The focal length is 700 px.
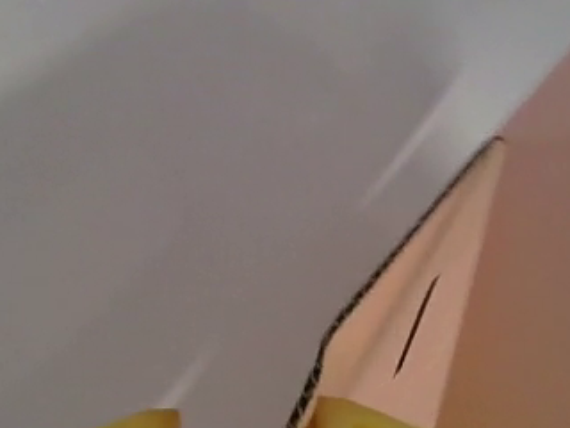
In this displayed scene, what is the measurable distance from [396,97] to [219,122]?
0.368ft

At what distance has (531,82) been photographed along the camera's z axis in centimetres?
44.0

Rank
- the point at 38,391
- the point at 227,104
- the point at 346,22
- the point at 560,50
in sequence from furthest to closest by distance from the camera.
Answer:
the point at 560,50 → the point at 346,22 → the point at 227,104 → the point at 38,391

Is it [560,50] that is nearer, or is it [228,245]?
[228,245]

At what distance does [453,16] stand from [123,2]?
220 mm

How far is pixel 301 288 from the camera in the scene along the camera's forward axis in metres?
0.28

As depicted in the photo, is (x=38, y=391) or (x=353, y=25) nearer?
(x=38, y=391)

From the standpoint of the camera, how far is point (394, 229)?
323 mm

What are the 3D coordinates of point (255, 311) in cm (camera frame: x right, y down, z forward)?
(-1.1, 3.6, 26.5)

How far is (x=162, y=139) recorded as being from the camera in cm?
27.8

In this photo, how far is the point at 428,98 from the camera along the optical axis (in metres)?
0.38

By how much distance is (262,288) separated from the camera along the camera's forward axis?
27.1cm

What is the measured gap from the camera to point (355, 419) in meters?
0.09

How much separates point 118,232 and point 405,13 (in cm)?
24.0

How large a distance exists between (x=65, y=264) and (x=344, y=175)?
139mm

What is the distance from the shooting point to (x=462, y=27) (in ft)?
1.42

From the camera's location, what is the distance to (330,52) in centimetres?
35.7

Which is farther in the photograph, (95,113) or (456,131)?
(456,131)

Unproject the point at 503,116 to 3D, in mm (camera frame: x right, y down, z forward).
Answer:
(124, -56, 408)

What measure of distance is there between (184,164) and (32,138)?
0.06 meters

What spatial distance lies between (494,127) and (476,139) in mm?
21

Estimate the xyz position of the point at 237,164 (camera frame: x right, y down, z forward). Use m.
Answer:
(-0.020, -0.021, 0.293)

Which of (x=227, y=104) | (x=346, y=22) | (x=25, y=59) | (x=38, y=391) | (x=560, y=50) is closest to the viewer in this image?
(x=38, y=391)
